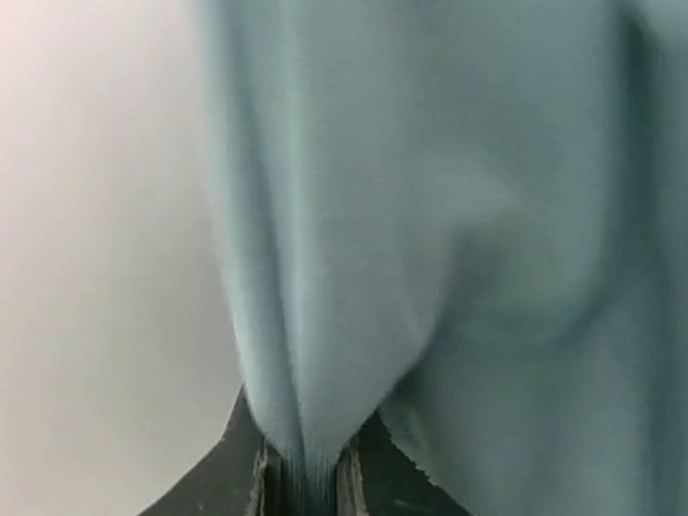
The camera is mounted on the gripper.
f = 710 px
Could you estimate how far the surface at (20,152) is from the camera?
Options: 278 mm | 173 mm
173 mm
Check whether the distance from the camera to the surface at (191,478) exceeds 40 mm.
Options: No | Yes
Yes
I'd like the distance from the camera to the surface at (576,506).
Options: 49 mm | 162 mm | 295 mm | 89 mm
162 mm
